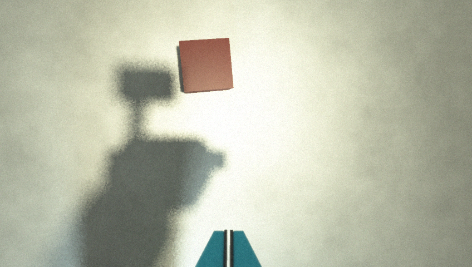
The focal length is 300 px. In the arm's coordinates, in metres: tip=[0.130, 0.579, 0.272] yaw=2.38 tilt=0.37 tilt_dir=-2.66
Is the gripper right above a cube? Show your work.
Cube: pixel (206, 65)
Where the gripper would land: (203, 145)
Offset right in the image ≈ 0.001 m
Offset up in the image ≈ 0.081 m
Image right, in the arm's axes = (cos(yaw), sin(yaw)) = (cos(2.38), sin(2.38)) = (-0.724, 0.690)
Image up, in the arm's axes = (-sin(yaw), cos(yaw)) = (-0.690, -0.724)
Move = offset right × image right + offset up × image up = 0.001 × (-0.724, 0.690) + 0.081 × (-0.690, -0.724) = (-0.057, -0.058) m
Goal = tip + move = (0.130, 0.579) + (-0.057, -0.058) = (0.073, 0.521) m
Length of the move = √((-0.057)² + (-0.058)²) = 0.081 m
Lined up (within 0.02 m)? 0.081 ≥ 0.02, so no
